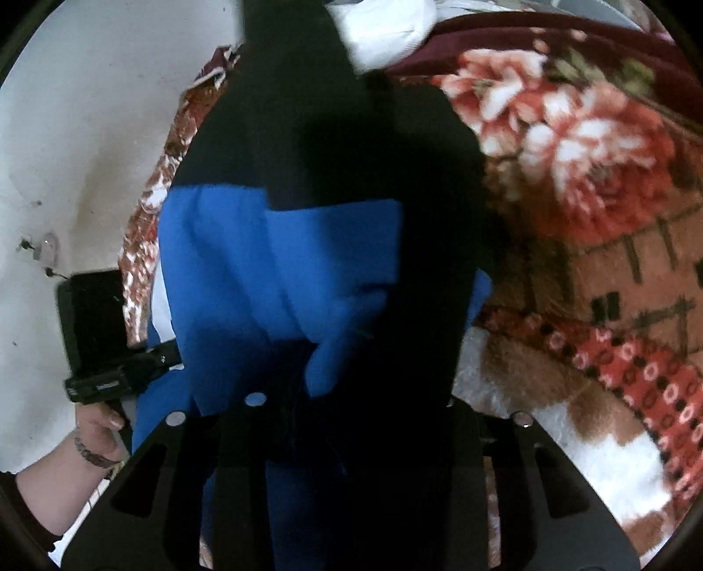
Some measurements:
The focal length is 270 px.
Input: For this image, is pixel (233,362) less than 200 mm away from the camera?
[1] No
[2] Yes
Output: [2] Yes
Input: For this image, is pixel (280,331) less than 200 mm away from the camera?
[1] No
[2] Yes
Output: [2] Yes
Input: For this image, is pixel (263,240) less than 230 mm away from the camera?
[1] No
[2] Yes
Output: [2] Yes
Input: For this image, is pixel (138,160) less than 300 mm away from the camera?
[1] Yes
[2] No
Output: [2] No
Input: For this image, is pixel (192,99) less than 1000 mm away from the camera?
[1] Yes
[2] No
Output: [1] Yes
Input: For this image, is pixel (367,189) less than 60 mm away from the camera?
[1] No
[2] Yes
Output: [1] No
